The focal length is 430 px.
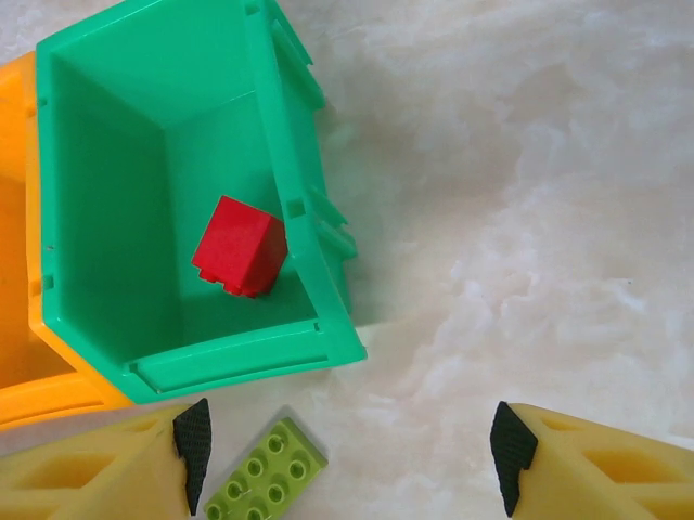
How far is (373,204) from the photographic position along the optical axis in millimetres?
226

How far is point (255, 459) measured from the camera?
0.208m

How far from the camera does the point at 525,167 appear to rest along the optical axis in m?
0.206

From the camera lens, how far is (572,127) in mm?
202

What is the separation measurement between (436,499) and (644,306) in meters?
0.126

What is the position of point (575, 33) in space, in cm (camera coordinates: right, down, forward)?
(11.3, -11.5, 20.9)

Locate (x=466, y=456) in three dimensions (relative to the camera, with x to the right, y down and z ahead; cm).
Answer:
(5.4, 8.7, 19.3)

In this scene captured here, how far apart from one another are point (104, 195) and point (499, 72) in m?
0.210

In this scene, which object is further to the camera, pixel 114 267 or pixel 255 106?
pixel 255 106

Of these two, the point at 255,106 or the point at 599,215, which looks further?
the point at 255,106

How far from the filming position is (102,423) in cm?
25.6

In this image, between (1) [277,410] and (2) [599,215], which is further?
(1) [277,410]

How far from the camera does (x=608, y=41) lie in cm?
20.4

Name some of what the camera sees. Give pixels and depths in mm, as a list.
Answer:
- green container (315,260): 151 mm
- red brick (241,246): 206 mm

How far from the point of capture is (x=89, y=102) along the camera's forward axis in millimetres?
218

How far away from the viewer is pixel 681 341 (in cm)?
17.5

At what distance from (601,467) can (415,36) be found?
23.0 cm

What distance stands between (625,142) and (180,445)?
0.216m
